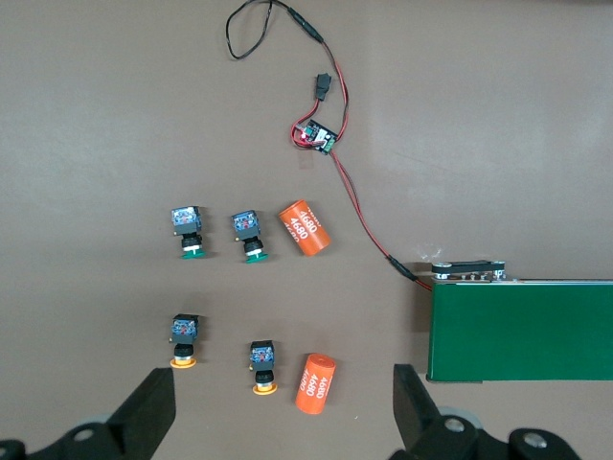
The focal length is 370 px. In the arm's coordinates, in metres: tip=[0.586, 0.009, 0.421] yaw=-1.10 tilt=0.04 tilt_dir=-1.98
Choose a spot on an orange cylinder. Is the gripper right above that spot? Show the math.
Orange cylinder: at (303, 225)
Spot straight below the gripper: (296, 244)
Offset right in the picture ≈ 0.011 m
Offset up in the picture ≈ 0.029 m
Picture right, in the arm's axes = (cos(yaw), sin(yaw)) = (cos(-1.10), sin(-1.10)) = (0.454, -0.891)
Picture up, in the arm's axes = (-sin(yaw), cos(yaw)) = (0.891, 0.454)
Move = offset right · picture right + offset up · picture up = 0.011 · (0.454, -0.891) + 0.029 · (0.891, 0.454) = (0.031, 0.003) m
Target = tip + move = (0.586, 0.009) + (0.031, 0.003) = (0.617, 0.012) m
Length of the move = √(0.031² + 0.003²) = 0.031 m
Lined up (within 0.02 m)? 0.031 ≥ 0.02, so no
